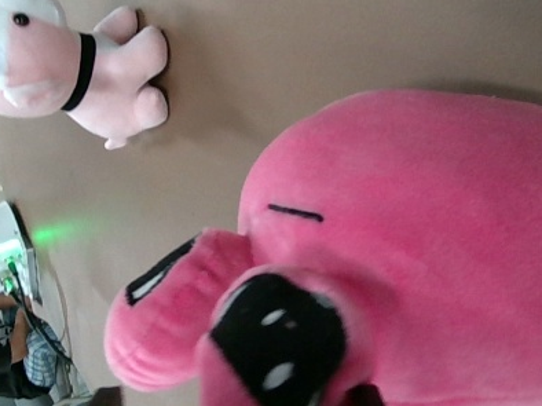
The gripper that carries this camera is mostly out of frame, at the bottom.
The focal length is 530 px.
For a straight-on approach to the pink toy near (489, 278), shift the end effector seven centimetres to the right and four centimetres up.
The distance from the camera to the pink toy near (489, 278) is sixteen centimetres.
